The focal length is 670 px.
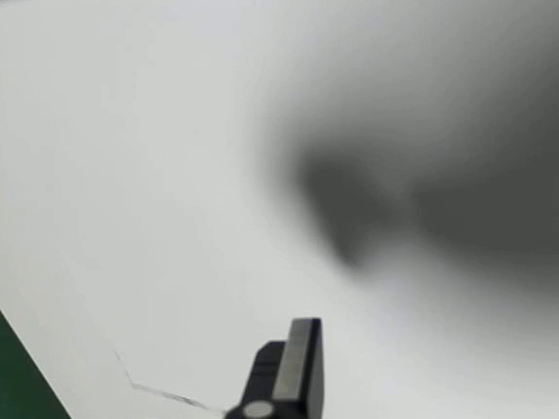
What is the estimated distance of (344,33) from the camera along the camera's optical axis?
0.578 ft

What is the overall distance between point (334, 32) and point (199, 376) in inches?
7.37

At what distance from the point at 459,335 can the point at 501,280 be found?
2.7 centimetres

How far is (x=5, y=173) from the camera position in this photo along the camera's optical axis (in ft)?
1.179

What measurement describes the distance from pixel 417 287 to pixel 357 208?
0.030 metres

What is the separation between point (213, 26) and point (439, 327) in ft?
0.370

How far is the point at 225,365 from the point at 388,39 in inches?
6.76

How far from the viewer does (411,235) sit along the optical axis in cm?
19.1

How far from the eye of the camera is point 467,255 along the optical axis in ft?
0.593

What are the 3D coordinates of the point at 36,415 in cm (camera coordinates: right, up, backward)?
(-17.7, -15.3, -51.1)

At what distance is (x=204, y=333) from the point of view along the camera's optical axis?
289 mm

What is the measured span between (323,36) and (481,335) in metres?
0.096

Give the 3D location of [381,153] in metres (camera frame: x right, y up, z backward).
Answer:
(0.029, 0.016, -0.185)

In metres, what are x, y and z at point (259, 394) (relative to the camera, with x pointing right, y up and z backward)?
(-0.004, -0.035, -0.127)

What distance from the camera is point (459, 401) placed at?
20.6cm

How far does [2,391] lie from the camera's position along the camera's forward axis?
513mm

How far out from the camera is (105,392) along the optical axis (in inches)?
15.77

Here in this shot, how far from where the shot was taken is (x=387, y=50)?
0.170 m
